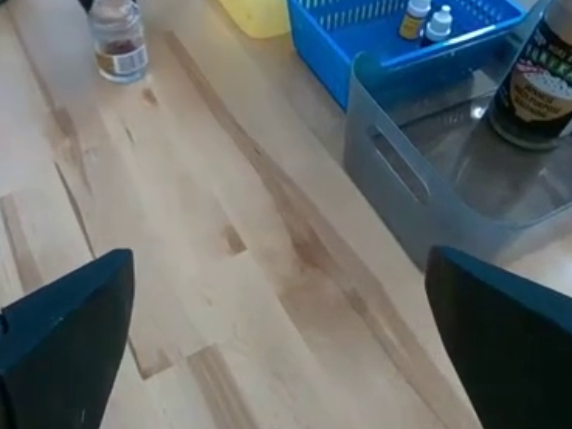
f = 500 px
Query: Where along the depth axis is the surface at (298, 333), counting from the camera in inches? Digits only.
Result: 11.4
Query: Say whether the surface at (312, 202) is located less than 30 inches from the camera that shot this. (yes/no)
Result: Yes.
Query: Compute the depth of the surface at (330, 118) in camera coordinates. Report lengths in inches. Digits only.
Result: 15.0
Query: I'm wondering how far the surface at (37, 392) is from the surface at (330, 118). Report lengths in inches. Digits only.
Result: 13.3
